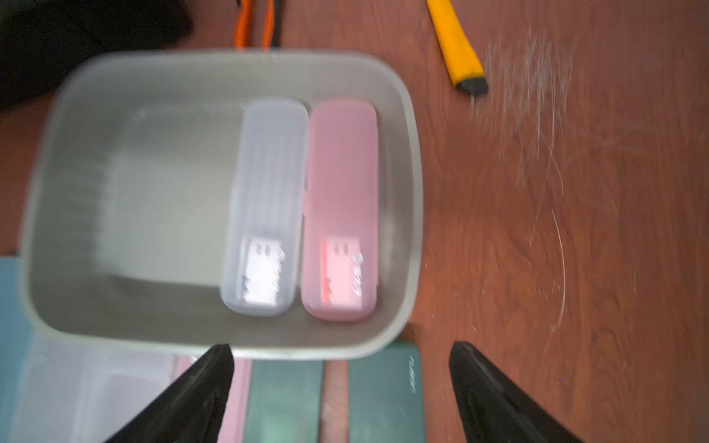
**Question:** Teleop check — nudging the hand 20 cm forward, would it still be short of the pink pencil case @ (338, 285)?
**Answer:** No

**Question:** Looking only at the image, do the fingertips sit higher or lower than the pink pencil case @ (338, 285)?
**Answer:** Lower

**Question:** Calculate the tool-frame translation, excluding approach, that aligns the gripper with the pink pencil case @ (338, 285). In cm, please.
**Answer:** Left 0.8 cm, down 6.7 cm

